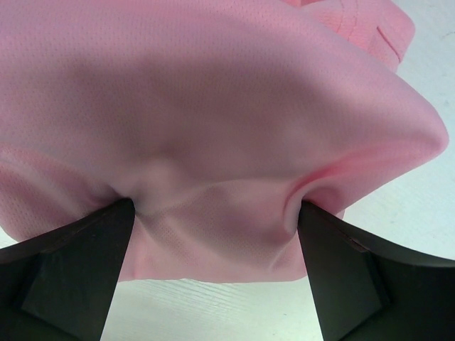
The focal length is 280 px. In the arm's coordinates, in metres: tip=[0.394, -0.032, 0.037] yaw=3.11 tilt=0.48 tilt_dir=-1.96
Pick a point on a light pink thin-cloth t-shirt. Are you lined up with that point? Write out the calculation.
Light pink thin-cloth t-shirt: at (213, 107)
Going straight down, the gripper lands at: (214, 206)
Offset right in the picture ≈ -0.003 m
Offset up in the picture ≈ 0.056 m
Picture right, in the arm's axes = (cos(yaw), sin(yaw)) = (cos(3.11), sin(3.11)) = (-1.000, 0.032)
Picture up, in the arm's axes = (-sin(yaw), cos(yaw)) = (-0.032, -1.000)
Move = offset right · picture right + offset up · picture up = -0.003 · (-1.000, 0.032) + 0.056 · (-0.032, -1.000) = (0.001, -0.056) m
Target = tip + move = (0.394, -0.032) + (0.001, -0.056) = (0.395, -0.088) m
Distance to move = √(0.001² + (-0.056)²) = 0.056 m
Lined up (within 0.02 m)? 0.056 ≥ 0.02, so no
